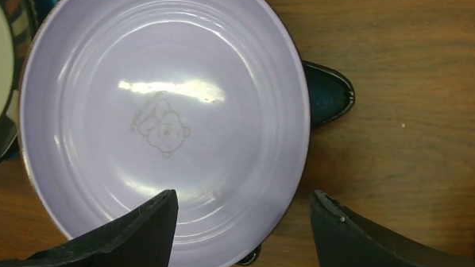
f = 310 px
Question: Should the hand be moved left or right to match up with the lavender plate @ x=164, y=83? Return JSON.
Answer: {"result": "left"}

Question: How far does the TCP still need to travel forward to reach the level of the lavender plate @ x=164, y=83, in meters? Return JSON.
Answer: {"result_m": 0.093}

